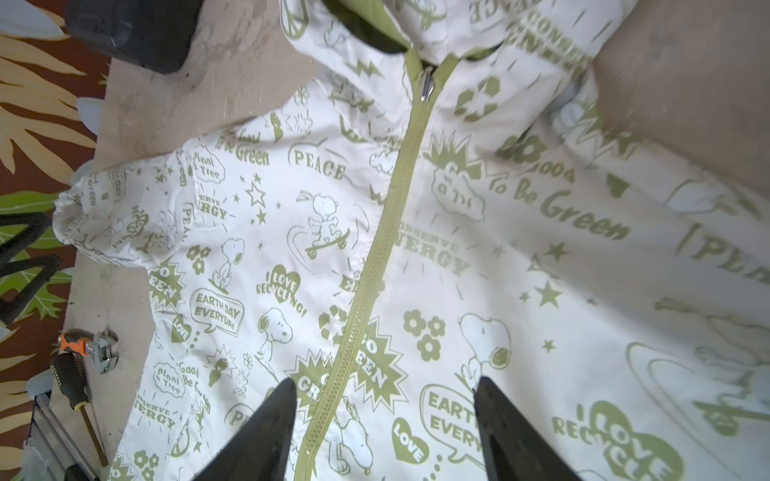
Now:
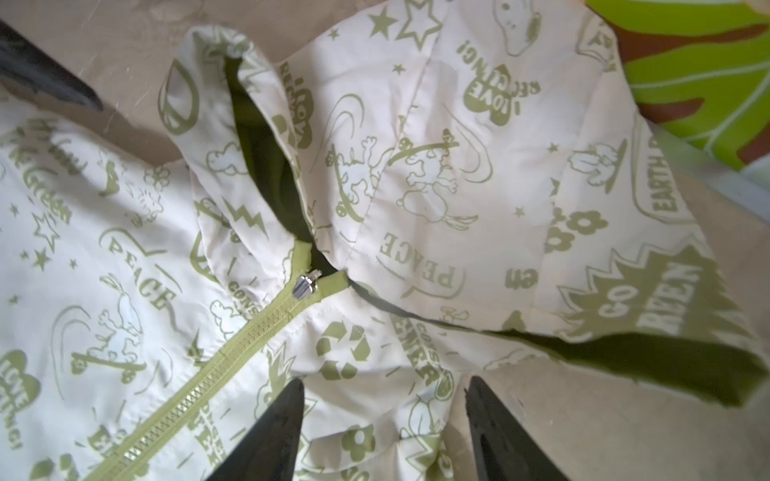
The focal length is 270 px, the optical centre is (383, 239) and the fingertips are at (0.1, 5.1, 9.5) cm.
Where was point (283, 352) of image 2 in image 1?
[434, 140]
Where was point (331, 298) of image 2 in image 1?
[450, 79]
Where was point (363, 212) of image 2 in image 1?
[443, 10]
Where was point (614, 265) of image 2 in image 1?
out of view
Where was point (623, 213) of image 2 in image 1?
out of view
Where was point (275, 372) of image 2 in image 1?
[436, 156]
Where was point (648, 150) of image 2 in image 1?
out of view
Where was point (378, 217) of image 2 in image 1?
[456, 4]
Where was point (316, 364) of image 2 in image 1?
[459, 120]
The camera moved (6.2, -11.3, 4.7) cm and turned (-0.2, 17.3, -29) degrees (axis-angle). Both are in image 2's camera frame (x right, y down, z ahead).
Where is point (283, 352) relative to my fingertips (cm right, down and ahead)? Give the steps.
Same point in image 1: (434, 140)
Lens distortion: small, but non-square pixels can throw off triangulation
Depth ~ 14.8 cm
Right of the camera ~ -5.5 cm
Down from the camera ~ 5.8 cm
From the fingertips = (right, down, depth) - fingertips = (-5.5, 5.8, 14.8) - (0.1, 5.1, 9.5) = (-5.6, 0.7, 5.3) cm
If I closed now, would that point be between the fingertips? no
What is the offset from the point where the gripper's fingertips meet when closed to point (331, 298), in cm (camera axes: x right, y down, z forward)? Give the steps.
Same point in image 1: (450, 79)
Lens distortion: small, but non-square pixels can throw off triangulation
Depth ~ 15.2 cm
Right of the camera ~ -2.9 cm
Down from the camera ~ 3.1 cm
From the fingertips = (right, down, depth) - fingertips = (-2.9, 3.1, 15.2) - (0.1, 5.1, 9.5) = (-3.0, -2.0, 5.7) cm
If I closed now, would that point be between the fingertips? no
